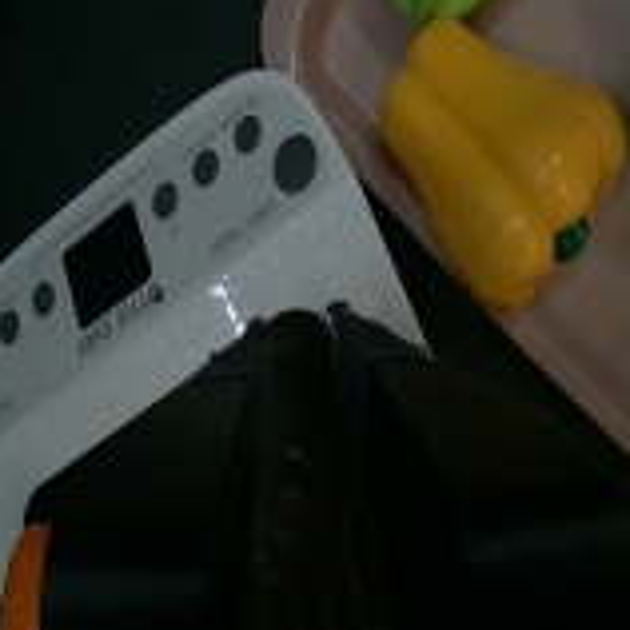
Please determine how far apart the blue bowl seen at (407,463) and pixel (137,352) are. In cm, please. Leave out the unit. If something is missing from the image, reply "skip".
skip
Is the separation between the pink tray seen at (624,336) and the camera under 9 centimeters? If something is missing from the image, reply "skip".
No
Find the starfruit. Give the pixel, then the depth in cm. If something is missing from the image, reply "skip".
skip
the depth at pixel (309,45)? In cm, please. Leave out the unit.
19
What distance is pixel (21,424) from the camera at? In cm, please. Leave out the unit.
19
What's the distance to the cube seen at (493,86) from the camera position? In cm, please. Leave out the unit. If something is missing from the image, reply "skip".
skip
